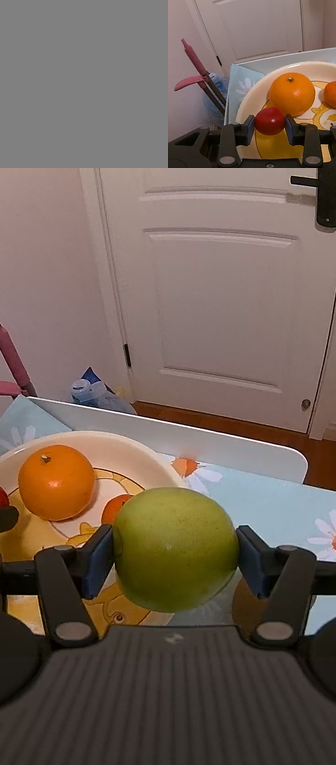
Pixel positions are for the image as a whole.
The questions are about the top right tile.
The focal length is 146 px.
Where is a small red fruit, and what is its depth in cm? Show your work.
Position in the image: (270, 121)
Opposite edges: (268, 107), (270, 135)
Span in the image = sqrt((270 - 268)^2 + (135 - 107)^2) = 28 px
Actual span: about 2.9 cm
Depth = focal length * actual span / span in the image = 146 * 2.9 / 28 = 15.1 cm
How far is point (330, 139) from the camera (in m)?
0.088
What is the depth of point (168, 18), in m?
0.629
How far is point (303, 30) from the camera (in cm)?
112.5
